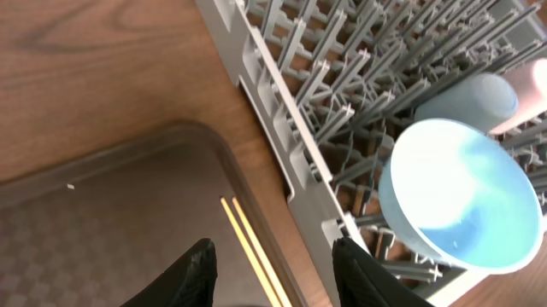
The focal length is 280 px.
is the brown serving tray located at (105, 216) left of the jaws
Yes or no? Yes.
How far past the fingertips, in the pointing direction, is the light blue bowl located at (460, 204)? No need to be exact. That'd be 130 millimeters.
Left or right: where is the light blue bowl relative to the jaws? It's right for the light blue bowl.
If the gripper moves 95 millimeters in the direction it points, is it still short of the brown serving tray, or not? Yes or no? Yes.
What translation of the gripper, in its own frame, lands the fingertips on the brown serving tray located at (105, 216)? The gripper should go 165 millimeters to the left, 100 millimeters down and 143 millimeters forward.
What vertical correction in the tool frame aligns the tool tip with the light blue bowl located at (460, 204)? The TCP, moving up or down in the tool frame to center on the light blue bowl located at (460, 204), needs to go 76 millimeters down.
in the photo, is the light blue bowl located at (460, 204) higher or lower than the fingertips In the photo, the light blue bowl located at (460, 204) appears higher than the fingertips.
